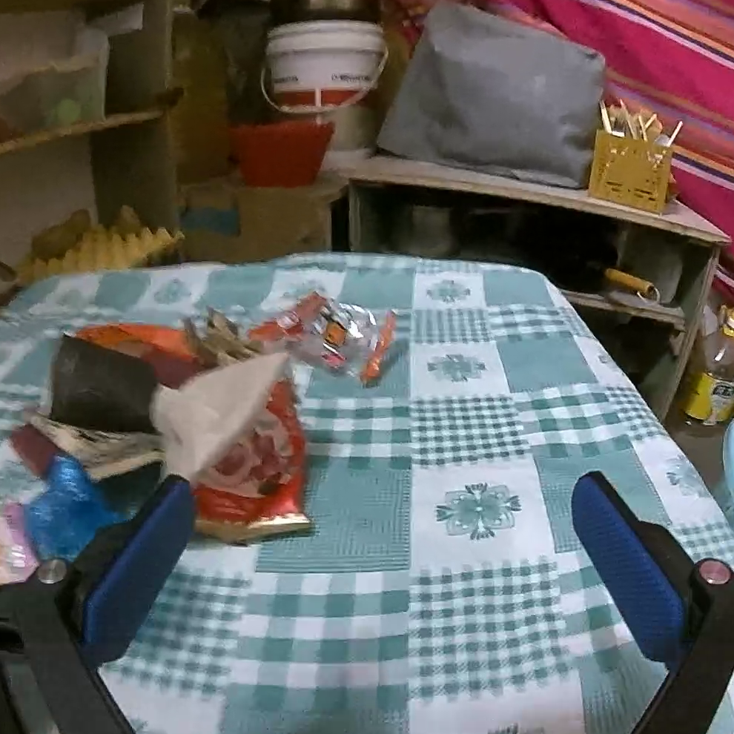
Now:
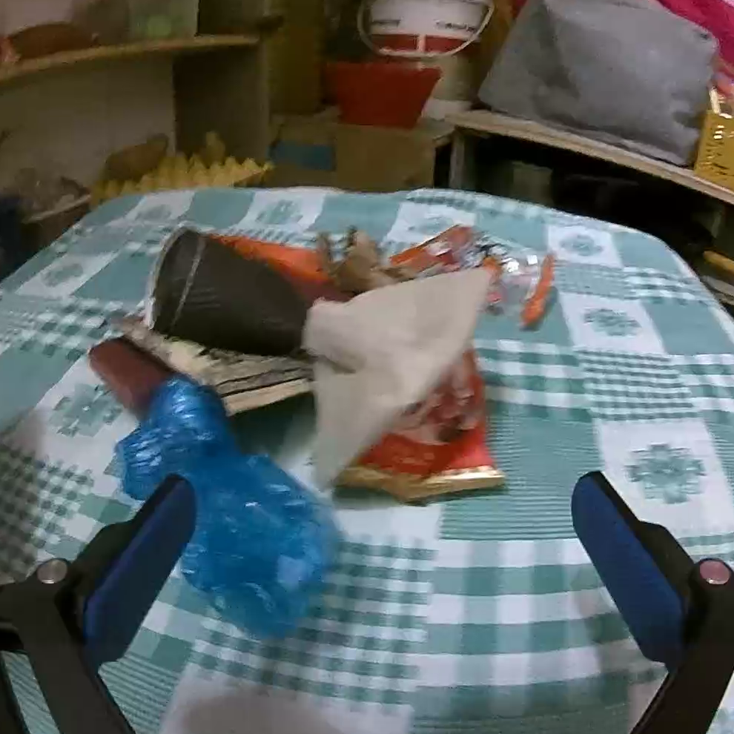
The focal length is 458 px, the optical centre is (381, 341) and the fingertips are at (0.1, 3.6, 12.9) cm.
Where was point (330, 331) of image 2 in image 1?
[165, 413]
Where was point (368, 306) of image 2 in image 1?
[192, 392]
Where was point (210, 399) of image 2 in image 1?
[82, 471]
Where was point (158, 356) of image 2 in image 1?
[51, 439]
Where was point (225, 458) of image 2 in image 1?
[93, 513]
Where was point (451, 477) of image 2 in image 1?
[267, 523]
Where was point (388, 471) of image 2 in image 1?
[216, 520]
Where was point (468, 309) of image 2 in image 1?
[259, 389]
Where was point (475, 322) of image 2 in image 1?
[266, 398]
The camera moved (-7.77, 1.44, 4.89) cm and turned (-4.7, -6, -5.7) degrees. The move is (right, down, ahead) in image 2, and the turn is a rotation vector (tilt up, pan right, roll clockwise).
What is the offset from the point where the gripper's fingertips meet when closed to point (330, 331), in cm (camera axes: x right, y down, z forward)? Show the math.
In image 1: (165, 413)
Lens distortion: too large to triangulate
Depth ≈ 20.3 cm
Right of the camera = (x - centre x) · depth / focal length = (330 - 381) · 20.3 / 458 = -2.3 cm
Down from the camera = (y - centre y) · depth / focal length = (331 - 341) · 20.3 / 458 = -0.4 cm
From the fingertips = (right, down, depth) - fingertips = (-2.3, -0.4, 20.3) - (0.1, 3.6, 12.9) = (-2.4, -4.0, 7.4) cm
Would closing now pinch that exact spot? no
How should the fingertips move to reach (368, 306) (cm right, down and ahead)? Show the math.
In image 1: (192, 392)
Lens distortion: too large to triangulate
Depth ≈ 20.5 cm
Right of the camera = (x - centre x) · depth / focal length = (368 - 381) · 20.5 / 458 = -0.6 cm
Down from the camera = (y - centre y) · depth / focal length = (306 - 341) · 20.5 / 458 = -1.6 cm
From the fingertips = (right, down, depth) - fingertips = (-0.6, -1.6, 20.5) - (0.1, 3.6, 12.9) = (-0.7, -5.2, 7.6) cm
Would closing now pinch that exact spot? no
